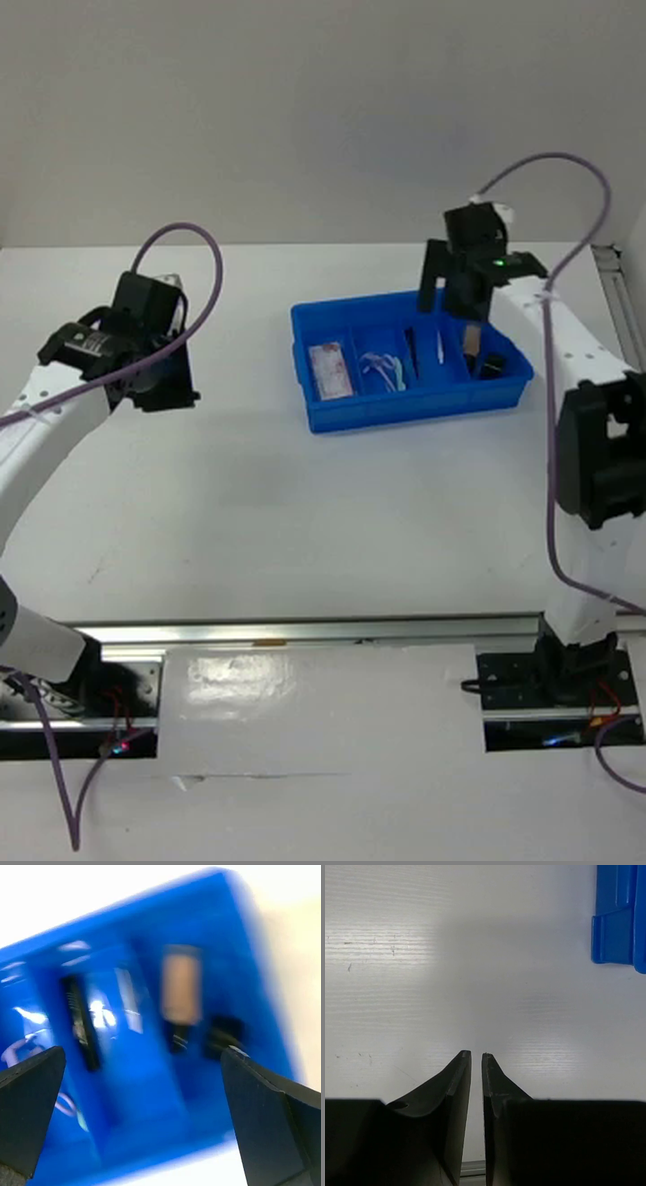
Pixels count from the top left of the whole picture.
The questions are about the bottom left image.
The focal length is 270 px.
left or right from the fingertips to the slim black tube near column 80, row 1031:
left
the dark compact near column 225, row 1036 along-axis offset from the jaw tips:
2.4 inches
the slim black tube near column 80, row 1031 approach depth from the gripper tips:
3.3 inches
